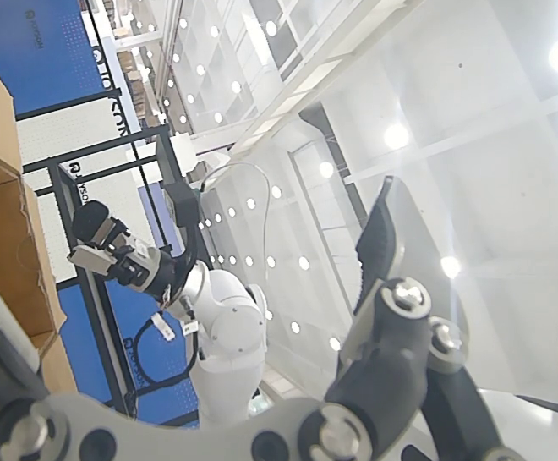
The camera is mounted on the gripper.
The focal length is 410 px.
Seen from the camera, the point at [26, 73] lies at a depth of 2.9 metres.
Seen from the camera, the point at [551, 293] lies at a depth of 5.5 metres.
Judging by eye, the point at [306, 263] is 6.8 metres from the camera.
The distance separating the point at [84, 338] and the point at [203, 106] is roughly 4.1 metres.
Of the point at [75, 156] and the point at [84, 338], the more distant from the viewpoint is the point at [84, 338].
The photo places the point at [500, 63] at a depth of 5.2 metres.
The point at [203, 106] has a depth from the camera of 6.0 metres.
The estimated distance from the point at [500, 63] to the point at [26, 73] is 5.3 metres.
